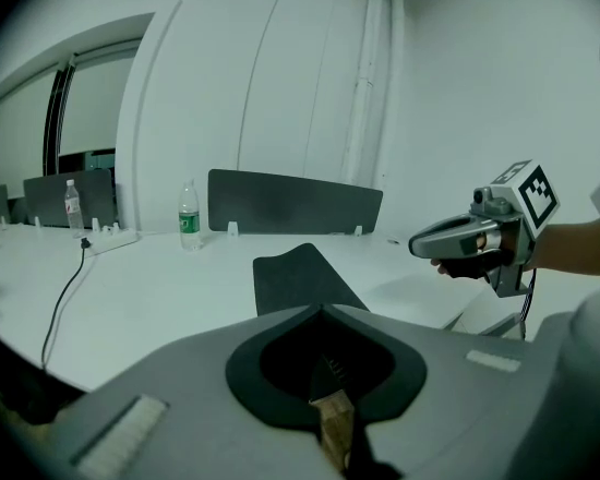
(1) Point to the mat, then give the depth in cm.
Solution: (295, 275), 42.7cm
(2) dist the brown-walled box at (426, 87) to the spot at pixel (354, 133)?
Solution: The camera can't see the brown-walled box from here.
